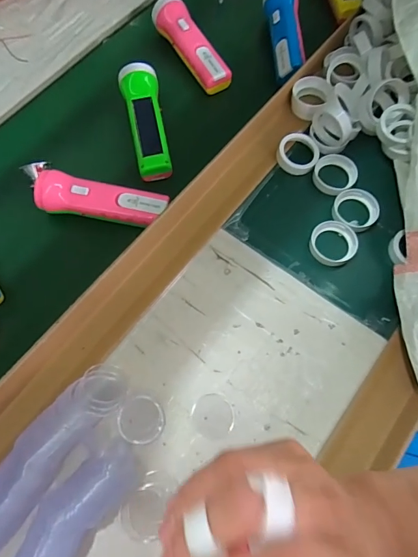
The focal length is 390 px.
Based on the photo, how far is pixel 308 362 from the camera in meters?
0.426

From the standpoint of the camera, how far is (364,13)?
0.564 metres

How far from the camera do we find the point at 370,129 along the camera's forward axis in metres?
0.515

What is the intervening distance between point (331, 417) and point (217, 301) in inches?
6.70

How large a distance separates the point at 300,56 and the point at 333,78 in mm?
63

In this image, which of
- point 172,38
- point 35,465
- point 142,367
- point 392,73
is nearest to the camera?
point 35,465

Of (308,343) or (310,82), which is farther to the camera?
(310,82)

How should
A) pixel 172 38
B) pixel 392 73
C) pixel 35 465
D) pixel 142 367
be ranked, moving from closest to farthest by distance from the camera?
pixel 35 465 < pixel 142 367 < pixel 392 73 < pixel 172 38

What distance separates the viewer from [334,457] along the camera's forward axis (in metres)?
0.384

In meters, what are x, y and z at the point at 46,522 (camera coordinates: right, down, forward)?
(-0.141, 0.211, 0.340)

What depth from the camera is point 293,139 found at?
519 millimetres

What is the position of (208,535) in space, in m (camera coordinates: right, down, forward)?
(0.000, 0.094, 0.143)

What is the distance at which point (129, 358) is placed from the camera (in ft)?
1.394

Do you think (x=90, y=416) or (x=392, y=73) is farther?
(x=392, y=73)

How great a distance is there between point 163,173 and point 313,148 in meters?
0.200

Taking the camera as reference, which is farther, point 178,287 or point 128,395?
point 178,287

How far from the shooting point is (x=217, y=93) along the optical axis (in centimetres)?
57.6

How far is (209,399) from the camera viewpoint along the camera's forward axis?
411 mm

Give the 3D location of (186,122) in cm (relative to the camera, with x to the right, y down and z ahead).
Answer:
(-3.2, -22.1, 55.5)

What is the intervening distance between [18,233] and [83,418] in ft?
0.841

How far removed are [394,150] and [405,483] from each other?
1.342ft

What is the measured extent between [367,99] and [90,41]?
439 mm

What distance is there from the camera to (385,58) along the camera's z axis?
518 mm
